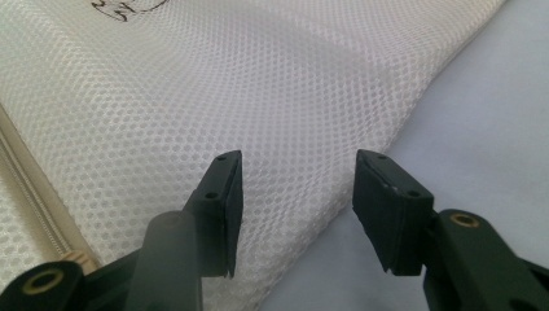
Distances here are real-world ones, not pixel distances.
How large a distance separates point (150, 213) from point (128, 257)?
3.7 cm

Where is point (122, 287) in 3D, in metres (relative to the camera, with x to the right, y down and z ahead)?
(-0.032, 0.028, 0.059)

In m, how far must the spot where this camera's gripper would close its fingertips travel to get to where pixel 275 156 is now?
0.011

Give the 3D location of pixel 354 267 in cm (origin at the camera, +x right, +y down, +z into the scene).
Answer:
(3.1, 4.3, 10.7)

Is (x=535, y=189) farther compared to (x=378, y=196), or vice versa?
(x=535, y=189)

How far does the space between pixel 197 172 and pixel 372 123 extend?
78mm

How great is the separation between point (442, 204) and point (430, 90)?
0.064m

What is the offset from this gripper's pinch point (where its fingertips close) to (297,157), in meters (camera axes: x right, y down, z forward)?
(0.001, -0.006, 0.002)

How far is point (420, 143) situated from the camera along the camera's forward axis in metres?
0.134

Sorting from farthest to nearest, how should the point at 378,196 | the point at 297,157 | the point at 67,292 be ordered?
the point at 297,157 > the point at 378,196 > the point at 67,292

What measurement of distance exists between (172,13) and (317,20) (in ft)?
0.333

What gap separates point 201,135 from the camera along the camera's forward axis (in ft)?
0.402

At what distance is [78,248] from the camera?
9.6 centimetres

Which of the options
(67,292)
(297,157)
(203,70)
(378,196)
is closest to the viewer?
(67,292)

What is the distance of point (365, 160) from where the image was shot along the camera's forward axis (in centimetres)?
8.7

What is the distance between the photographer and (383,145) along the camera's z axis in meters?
0.118

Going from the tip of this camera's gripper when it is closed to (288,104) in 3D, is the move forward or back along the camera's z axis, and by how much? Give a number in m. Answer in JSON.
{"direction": "forward", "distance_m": 0.030}

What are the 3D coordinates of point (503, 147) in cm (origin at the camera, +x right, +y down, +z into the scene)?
(10.7, -0.4, 13.1)

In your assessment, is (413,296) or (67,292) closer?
(67,292)

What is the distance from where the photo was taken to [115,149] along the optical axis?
11.0cm

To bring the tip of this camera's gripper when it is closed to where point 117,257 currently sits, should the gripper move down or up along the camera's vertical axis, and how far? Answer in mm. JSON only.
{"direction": "down", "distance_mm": 27}

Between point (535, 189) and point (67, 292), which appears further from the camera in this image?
point (535, 189)

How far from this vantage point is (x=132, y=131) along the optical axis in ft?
0.415

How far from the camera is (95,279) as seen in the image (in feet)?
0.189

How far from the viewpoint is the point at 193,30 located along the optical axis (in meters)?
0.185

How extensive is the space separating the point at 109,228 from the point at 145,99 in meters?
0.063

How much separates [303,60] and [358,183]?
9.7 centimetres
